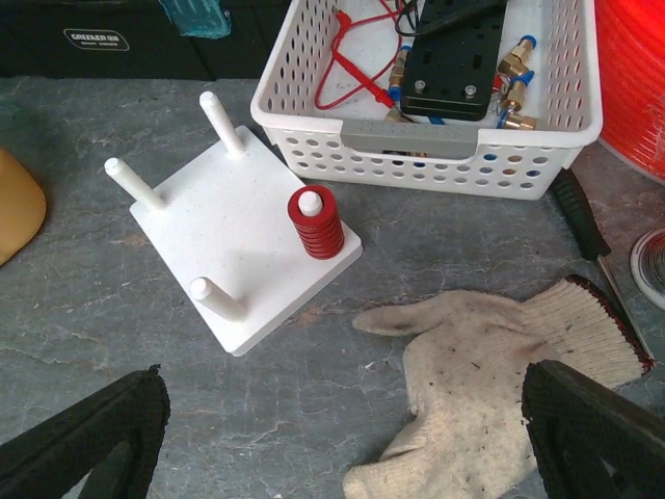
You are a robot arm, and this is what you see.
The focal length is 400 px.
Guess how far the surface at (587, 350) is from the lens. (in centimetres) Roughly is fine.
24 cm.
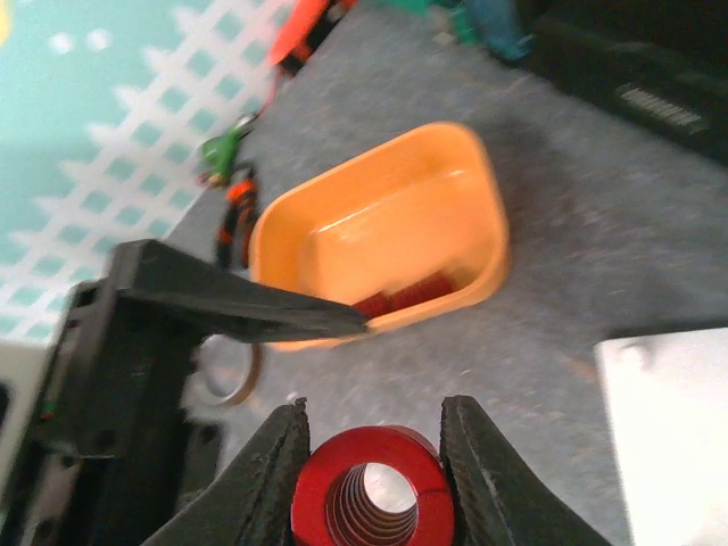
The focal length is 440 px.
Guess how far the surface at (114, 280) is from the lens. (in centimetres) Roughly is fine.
14 cm.
